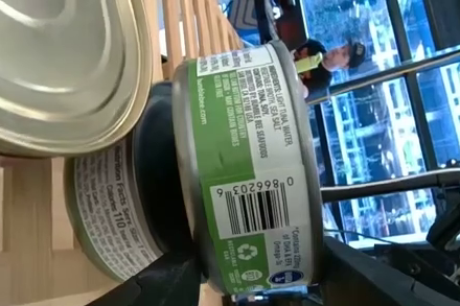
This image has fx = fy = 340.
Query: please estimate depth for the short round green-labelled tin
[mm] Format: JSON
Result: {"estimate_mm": 87}
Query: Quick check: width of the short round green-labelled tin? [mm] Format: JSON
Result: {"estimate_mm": 35}
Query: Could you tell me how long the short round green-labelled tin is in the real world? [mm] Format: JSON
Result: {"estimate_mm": 70}
